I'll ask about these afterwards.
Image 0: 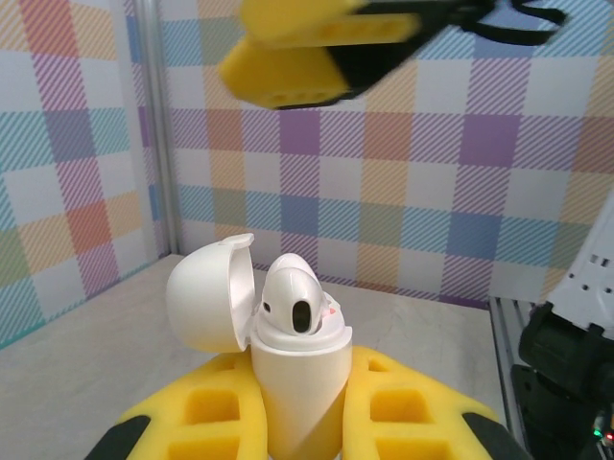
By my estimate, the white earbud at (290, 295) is 2.7 inches from the camera.
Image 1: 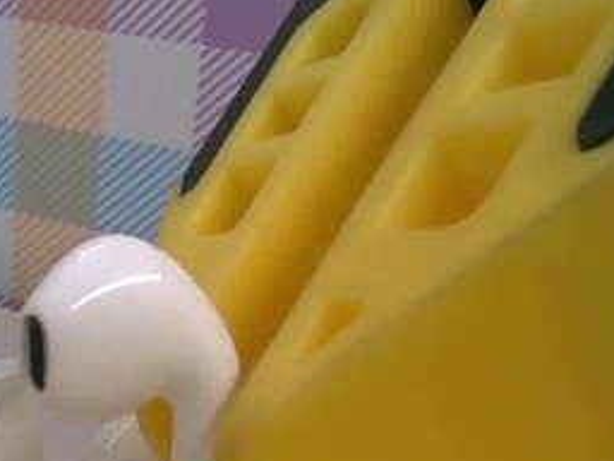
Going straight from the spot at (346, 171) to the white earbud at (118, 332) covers 1.4 inches.
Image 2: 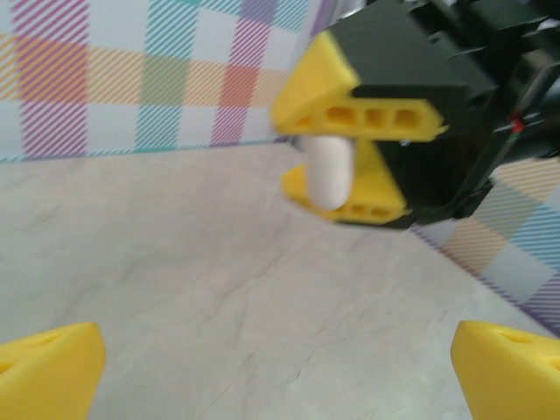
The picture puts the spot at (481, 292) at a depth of 23.7 inches.
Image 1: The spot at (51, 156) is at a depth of 33.6 inches.
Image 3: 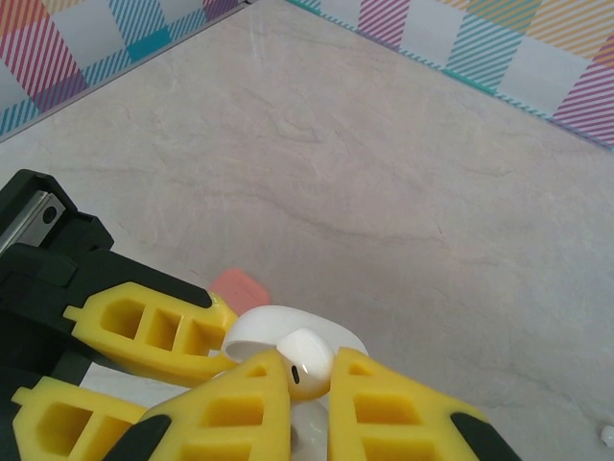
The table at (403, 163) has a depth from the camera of 18.9 inches.
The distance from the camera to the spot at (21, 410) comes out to 3.5 inches.
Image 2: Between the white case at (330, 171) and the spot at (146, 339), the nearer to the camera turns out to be the white case at (330, 171).
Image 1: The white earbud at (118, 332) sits 2.6 inches from the camera.
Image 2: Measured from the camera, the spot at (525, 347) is 2.8 inches away.
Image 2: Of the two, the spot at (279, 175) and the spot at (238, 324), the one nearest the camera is the spot at (238, 324).
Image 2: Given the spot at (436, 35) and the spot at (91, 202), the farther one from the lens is the spot at (91, 202).
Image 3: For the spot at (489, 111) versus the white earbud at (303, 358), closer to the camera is the white earbud at (303, 358).
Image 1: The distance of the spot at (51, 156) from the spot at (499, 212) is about 32.6 inches.
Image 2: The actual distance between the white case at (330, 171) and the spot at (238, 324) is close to 11.5 inches.
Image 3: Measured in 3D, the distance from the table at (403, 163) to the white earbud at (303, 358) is 17.0 inches.
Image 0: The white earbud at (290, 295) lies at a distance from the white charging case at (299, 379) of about 0.6 inches.
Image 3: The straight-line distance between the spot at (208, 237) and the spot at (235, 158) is 4.8 inches.
